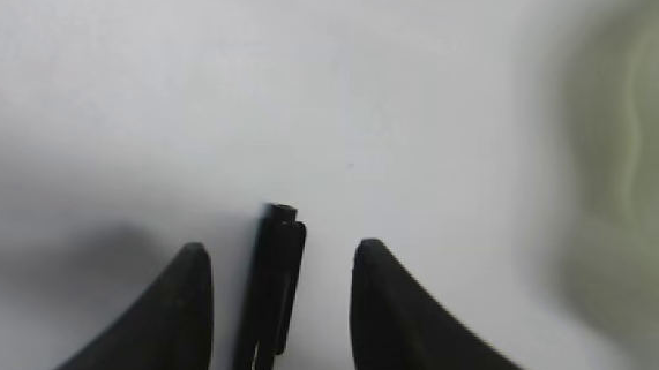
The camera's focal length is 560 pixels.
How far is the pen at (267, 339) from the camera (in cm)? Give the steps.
Actual span ~ 1.4 cm
Endpoints: (237, 334), (285, 343)
Apparent span = sqrt((285 - 237)**2 + (343 - 334)**2) = 49 px
Depth = focal length * actual span / apparent span = 560 * 1.4 / 49 = 16.0 cm
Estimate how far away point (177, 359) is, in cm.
8.7
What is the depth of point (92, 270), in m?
0.146
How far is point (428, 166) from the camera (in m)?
0.174
